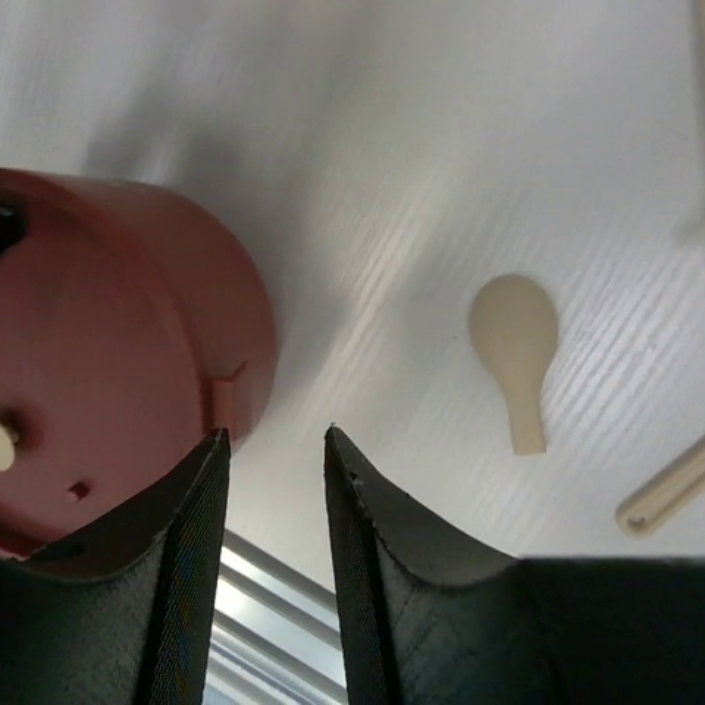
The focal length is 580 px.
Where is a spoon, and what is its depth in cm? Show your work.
Location: (514, 322)
Edge pixels: (513, 275), (513, 448)
Span in the image = 448 - 275 = 173 px
Physical span ≈ 7.4 cm
Distance from the camera = focal length * physical span / span in the image = 580 * 7.4 / 173 = 24.8 cm
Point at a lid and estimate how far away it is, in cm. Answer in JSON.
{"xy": [47, 400], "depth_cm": 20.5}
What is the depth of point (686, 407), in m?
0.23
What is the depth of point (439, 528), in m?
0.09
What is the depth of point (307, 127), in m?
0.24
